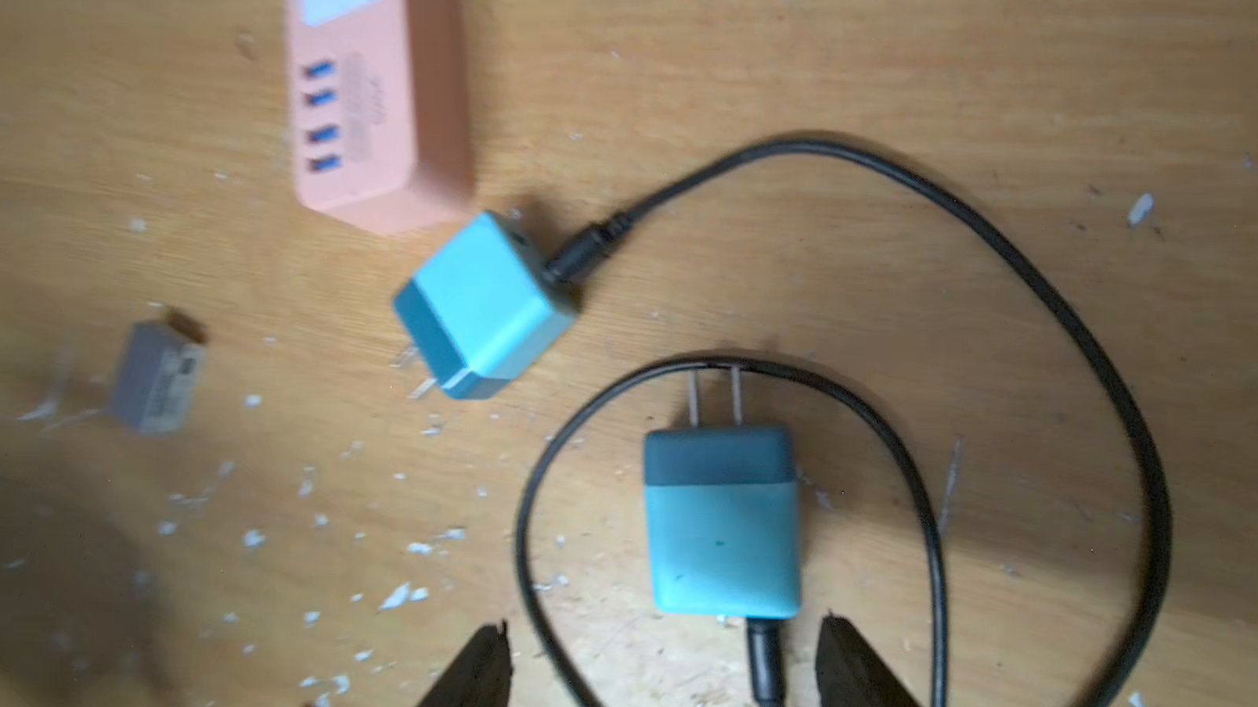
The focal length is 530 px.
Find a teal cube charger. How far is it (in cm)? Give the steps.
Location: (721, 475)
Edges: (647, 526), (798, 520)
Size in pixels = √((798 − 647)² + (526 − 520)²) = 151 px
Real size ≈ 3.8 cm
Depth = focal length × real size / size in pixels = 530 × 3.8 / 151 = 13.3 cm
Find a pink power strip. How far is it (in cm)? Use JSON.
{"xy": [376, 87], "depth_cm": 17.0}
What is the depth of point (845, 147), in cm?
15.4
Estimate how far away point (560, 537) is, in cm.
17.5
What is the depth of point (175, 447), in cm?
22.6
